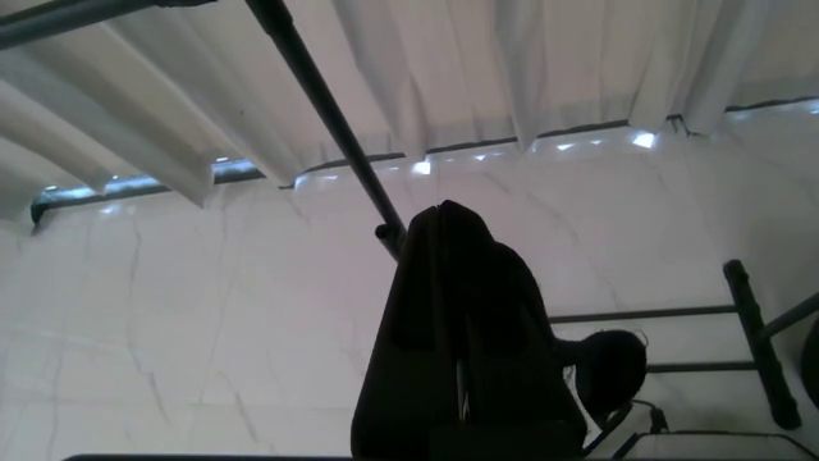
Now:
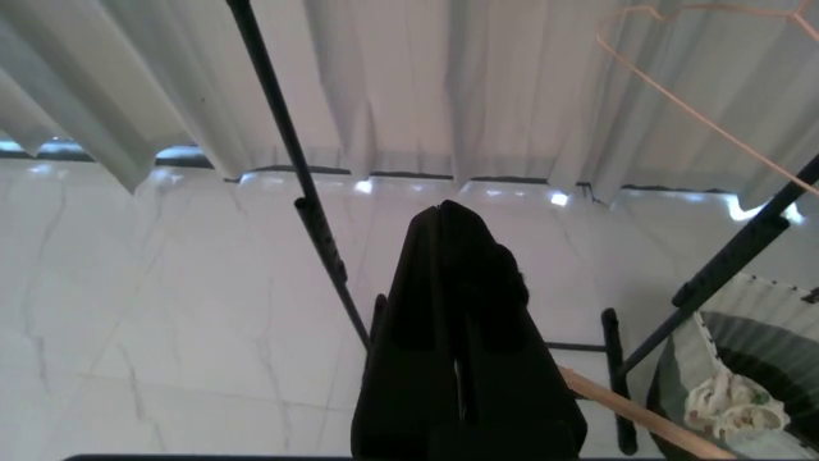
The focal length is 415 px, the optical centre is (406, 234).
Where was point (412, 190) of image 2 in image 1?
[474, 160]
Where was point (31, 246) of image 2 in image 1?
[121, 286]
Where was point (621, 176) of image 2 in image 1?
[725, 97]
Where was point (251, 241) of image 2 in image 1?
[319, 247]
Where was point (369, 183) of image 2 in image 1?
[426, 163]
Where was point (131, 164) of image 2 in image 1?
[188, 190]
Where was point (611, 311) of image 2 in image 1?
[735, 264]
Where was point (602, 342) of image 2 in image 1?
[730, 301]
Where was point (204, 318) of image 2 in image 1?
[291, 333]
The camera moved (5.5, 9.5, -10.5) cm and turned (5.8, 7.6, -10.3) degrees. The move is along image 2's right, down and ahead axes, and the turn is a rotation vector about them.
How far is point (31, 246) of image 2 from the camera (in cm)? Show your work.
Same point in image 1: (121, 286)
Lens distortion: small
With the camera's turn undone = (121, 286) rotated by (-5.8, -7.6, 10.3) degrees = (17, 273)
Shift in y = 273 − 246 = 27 px
Pixels from centre = 273 − 234 = 39 px
Depth = (focal length × move down − pixels from centre × move ahead) / shift = (415 × 9.5 − 39 × (-10.5)) / 27 = (3942.5 − (-409.5)) / 27 = 4352 / 27 = 161.2 cm
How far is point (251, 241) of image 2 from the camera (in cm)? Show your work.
Same point in image 1: (319, 247)
Lens distortion: small
With the camera's turn undone = (319, 247) rotated by (-5.8, -7.6, 10.3) degrees = (254, 269)
Shift in y = 269 − 241 = 28 px
Pixels from centre = 269 − 234 = 35 px
Depth = (focal length × move down − pixels from centre × move ahead) / shift = (415 × 9.5 − 35 × (-10.5)) / 28 = (3942.5 − (-367.5)) / 28 = 4310 / 28 = 153.9 cm
